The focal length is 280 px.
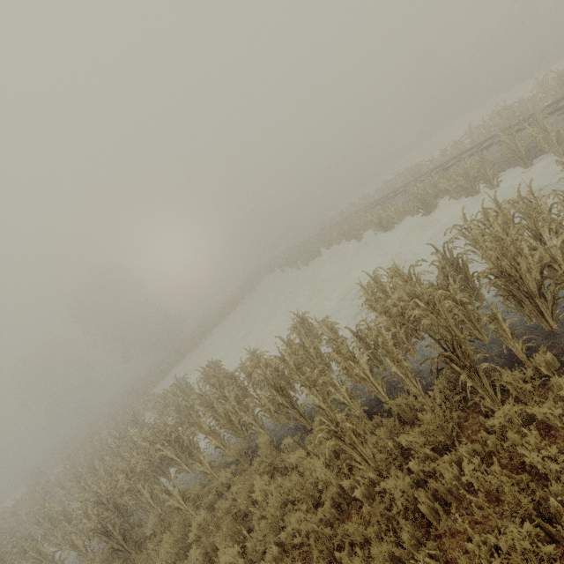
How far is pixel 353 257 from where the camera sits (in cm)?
2025

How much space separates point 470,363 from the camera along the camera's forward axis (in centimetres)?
431

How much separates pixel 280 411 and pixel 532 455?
5862 mm

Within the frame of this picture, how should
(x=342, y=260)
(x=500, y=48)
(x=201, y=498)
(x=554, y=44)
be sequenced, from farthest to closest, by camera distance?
1. (x=500, y=48)
2. (x=554, y=44)
3. (x=342, y=260)
4. (x=201, y=498)

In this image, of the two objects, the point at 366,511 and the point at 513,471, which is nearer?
the point at 513,471

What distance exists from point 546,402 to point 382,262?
11368 mm

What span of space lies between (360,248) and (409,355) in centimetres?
1461

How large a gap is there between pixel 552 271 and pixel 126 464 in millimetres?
14533

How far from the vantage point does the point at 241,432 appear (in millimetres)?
8586

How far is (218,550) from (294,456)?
2600mm

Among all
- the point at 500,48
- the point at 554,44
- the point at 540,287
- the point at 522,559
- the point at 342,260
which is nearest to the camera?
the point at 522,559

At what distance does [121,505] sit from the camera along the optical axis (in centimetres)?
843

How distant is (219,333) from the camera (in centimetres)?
3322

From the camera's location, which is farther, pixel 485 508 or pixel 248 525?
pixel 248 525

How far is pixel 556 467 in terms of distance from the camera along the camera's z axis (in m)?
3.24

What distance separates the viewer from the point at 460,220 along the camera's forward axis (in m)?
12.5

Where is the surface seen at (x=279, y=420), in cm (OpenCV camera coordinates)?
(-6, 400, 813)

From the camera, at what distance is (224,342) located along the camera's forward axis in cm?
2697

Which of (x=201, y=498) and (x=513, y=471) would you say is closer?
(x=513, y=471)
